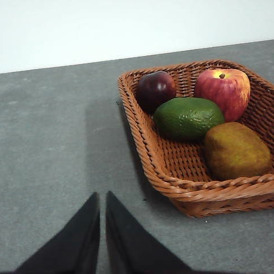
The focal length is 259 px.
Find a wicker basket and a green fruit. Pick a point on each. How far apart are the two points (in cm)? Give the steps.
Wicker basket: pixel (184, 171), depth ≈ 28.9 cm
Green fruit: pixel (188, 118), depth ≈ 30.5 cm
Gap across the image ≈ 6.1 cm
Depth gap = 30.5 − 28.9 = 1.6 cm
Distance = √(gap across the image² + depth gap²) = √(6.1² + 1.6²) = 6.3 cm
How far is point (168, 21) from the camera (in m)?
0.670
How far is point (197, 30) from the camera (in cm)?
68.9
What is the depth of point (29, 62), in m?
0.690
